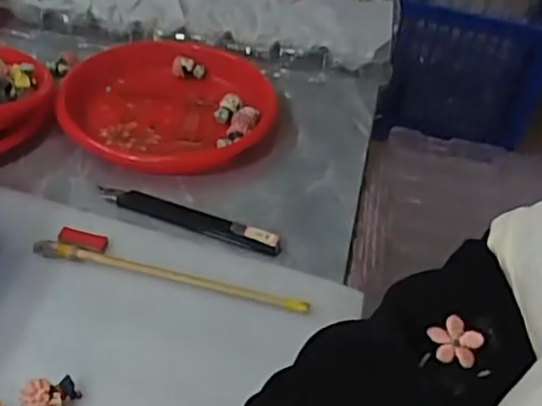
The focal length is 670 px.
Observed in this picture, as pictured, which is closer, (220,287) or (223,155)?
(220,287)

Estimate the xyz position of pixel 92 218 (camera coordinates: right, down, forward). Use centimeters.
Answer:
(-12.8, 1.1, 46.9)

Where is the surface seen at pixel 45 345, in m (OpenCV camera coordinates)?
(-0.133, 0.084, 0.380)

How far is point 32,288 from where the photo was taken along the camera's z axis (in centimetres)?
41.2

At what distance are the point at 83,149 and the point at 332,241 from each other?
0.669 ft

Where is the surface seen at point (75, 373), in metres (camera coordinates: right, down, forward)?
(-0.111, 0.097, 0.369)

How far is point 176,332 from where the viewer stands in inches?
15.66

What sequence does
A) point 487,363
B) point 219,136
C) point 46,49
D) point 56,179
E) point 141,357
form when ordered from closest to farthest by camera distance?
point 487,363 < point 141,357 < point 56,179 < point 219,136 < point 46,49

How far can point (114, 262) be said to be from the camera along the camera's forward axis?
42.4 cm

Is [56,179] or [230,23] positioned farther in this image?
[230,23]

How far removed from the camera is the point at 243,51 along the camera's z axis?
2.153 feet

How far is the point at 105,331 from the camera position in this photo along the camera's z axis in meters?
0.39

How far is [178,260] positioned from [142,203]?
59mm

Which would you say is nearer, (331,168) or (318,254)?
(318,254)

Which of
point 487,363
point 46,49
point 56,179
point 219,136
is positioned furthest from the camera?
point 46,49

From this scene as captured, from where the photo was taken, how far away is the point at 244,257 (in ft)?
1.48

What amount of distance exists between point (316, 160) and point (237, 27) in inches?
6.74

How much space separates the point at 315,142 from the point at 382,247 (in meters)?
0.32

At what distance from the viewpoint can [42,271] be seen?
423 mm

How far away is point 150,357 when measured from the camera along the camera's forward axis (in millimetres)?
383

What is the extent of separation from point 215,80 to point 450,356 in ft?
1.23

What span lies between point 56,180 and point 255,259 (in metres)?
0.17

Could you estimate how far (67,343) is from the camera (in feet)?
1.26
